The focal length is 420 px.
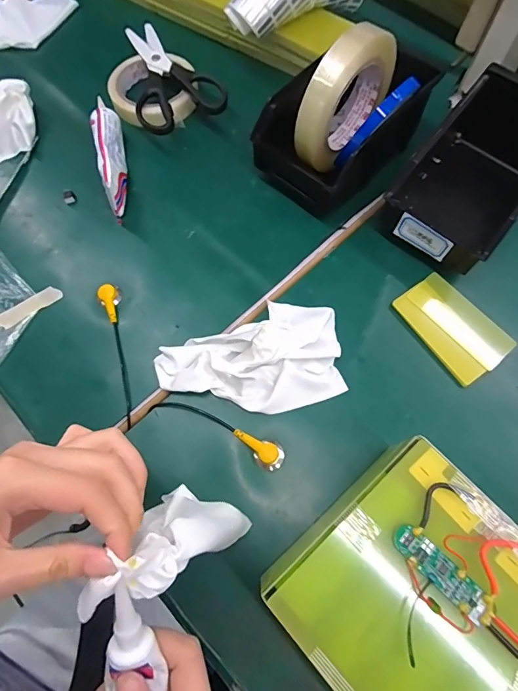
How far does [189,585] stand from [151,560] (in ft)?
0.318

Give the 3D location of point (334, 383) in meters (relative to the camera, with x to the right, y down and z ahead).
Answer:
(0.065, 0.033, 0.359)

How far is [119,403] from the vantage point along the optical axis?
349mm

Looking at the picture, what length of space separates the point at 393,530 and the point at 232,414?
5.90 inches

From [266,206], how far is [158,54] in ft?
0.792

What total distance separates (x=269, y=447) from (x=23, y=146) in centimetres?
42.1

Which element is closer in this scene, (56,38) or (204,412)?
(204,412)

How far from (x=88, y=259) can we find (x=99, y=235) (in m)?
0.030

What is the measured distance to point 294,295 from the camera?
1.277 ft

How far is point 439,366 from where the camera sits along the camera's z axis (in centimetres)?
36.8

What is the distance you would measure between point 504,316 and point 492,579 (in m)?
0.233

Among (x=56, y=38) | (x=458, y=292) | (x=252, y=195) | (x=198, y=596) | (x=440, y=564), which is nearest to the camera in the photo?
(x=440, y=564)

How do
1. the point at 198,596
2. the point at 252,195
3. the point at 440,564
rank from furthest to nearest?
the point at 252,195 > the point at 198,596 > the point at 440,564

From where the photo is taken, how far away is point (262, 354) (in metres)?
0.333

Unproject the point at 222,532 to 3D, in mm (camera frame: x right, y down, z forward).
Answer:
(-25, 127, 284)

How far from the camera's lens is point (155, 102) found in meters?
0.459

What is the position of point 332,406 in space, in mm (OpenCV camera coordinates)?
(63, 52, 354)

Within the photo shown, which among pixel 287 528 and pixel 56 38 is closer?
pixel 287 528

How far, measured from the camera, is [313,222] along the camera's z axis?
417 mm

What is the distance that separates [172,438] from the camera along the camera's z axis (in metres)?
0.342

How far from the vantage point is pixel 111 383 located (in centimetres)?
35.6

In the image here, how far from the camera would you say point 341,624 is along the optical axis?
9.45 inches

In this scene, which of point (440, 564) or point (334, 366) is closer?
point (440, 564)
